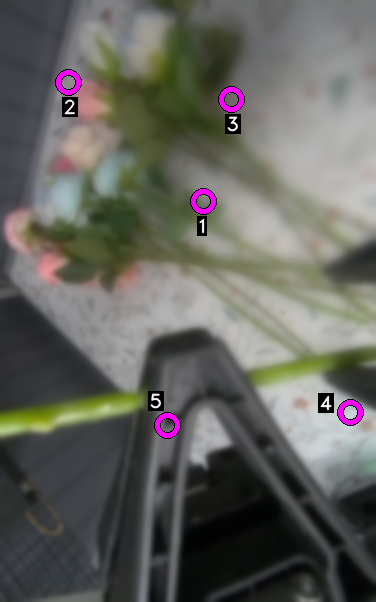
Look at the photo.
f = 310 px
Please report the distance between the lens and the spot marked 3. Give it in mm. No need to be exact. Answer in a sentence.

From the look of it, the spot marked 3 is 395 mm from the camera.

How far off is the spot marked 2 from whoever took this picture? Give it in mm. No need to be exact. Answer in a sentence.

The spot marked 2 appears at a camera distance of 491 mm.

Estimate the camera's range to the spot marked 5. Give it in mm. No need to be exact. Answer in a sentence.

In this image, the depth of the spot marked 5 is roughly 66 mm.

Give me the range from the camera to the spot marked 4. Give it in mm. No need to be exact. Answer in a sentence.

From where the picture was taken, the spot marked 4 is about 415 mm away.

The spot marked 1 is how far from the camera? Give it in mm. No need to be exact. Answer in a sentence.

The range from the camera to the spot marked 1 is 441 mm.

